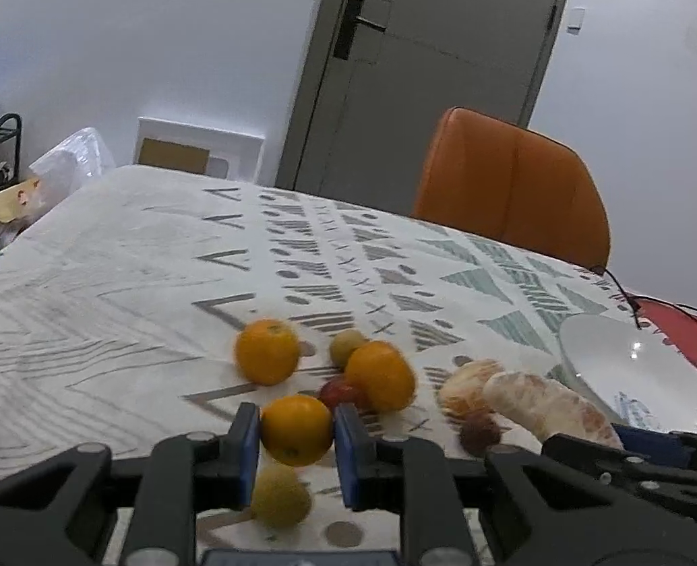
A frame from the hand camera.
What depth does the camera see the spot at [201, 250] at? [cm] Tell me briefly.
The spot at [201, 250] sits 40.5 centimeters from the camera.
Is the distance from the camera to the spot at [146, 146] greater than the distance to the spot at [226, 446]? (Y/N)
Y.
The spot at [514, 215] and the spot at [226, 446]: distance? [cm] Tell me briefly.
The distance separating the spot at [514, 215] and the spot at [226, 446] is roughly 95.4 centimeters.
